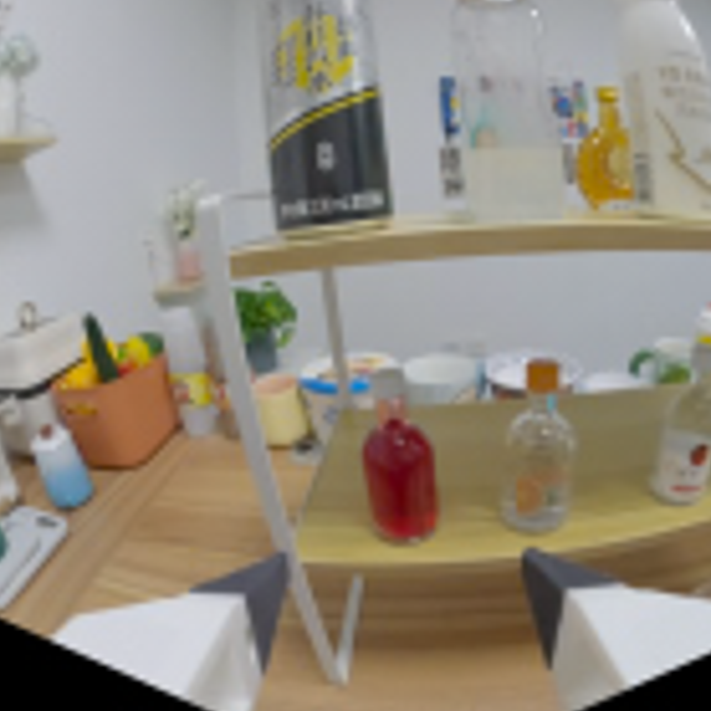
Can you tell how far the low shelf @ (590,534) is from the camera? Answer in centimeters. Round it.
Answer:
21
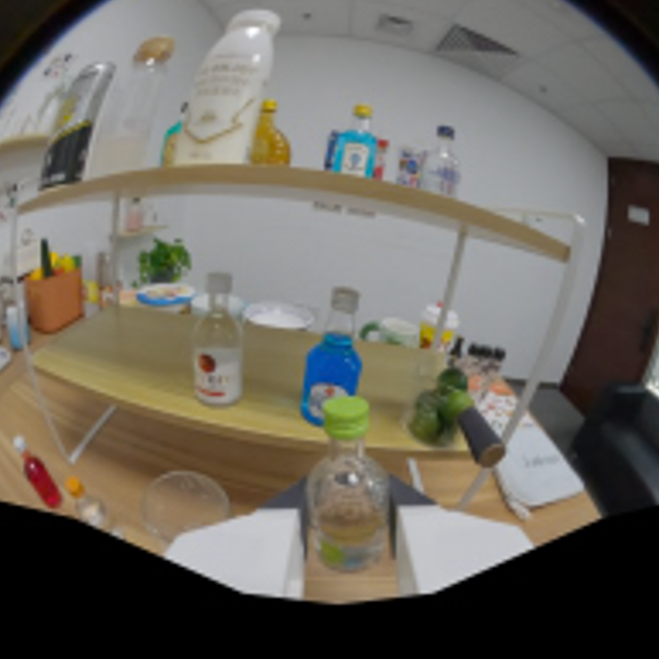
Can you tell how far the orange bottle @ (268,134) is from the camera? Answer in centimeters. Round it.
Answer:
24
